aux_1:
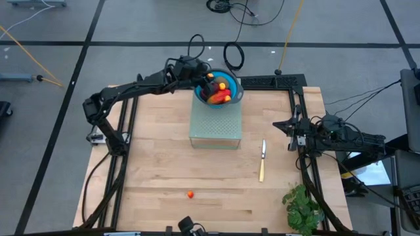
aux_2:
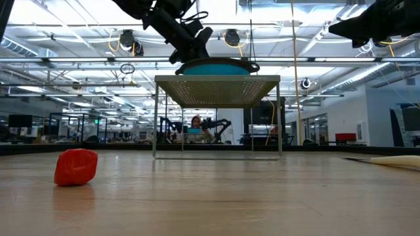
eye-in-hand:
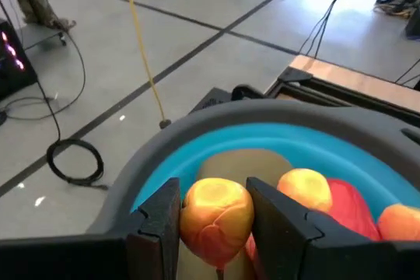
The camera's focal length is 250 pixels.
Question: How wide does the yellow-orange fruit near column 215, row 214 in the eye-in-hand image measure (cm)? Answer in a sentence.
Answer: The real width of the yellow-orange fruit near column 215, row 214 in the eye-in-hand image is roughly 2.6cm.

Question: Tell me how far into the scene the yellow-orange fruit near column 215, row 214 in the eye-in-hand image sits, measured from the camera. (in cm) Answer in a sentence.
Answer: The distance between the lens and the yellow-orange fruit near column 215, row 214 in the eye-in-hand image is 8.9cm.

